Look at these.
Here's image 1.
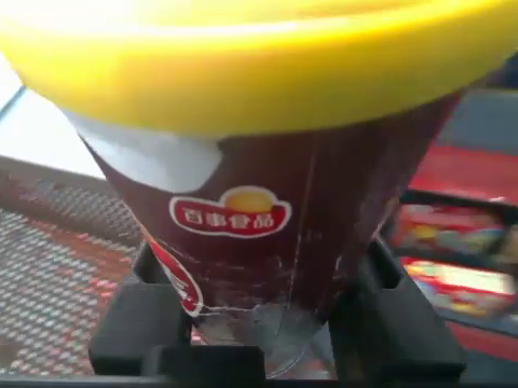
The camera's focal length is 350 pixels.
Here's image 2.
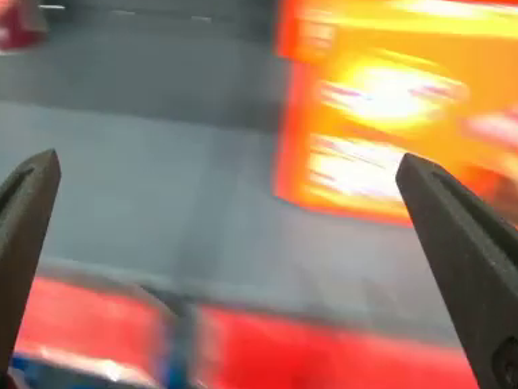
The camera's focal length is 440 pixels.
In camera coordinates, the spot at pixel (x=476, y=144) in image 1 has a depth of 11.3 in.
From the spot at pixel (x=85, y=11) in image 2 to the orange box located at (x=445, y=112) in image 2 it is 13.9 in.
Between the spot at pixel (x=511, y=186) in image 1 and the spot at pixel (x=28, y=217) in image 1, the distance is 18.7 in.
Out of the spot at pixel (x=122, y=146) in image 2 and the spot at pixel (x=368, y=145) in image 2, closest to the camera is the spot at pixel (x=368, y=145) in image 2.
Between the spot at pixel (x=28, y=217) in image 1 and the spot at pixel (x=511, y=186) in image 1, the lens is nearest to the spot at pixel (x=511, y=186) in image 1.
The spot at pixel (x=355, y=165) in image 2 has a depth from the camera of 8.5 in.
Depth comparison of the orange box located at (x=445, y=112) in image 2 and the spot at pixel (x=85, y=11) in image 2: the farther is the spot at pixel (x=85, y=11) in image 2.
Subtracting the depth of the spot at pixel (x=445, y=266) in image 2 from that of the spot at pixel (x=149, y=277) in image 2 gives 3.7 in.
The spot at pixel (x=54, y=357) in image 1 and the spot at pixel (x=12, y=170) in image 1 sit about 7.8 in from each other.
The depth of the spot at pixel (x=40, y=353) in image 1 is 12.6 in.
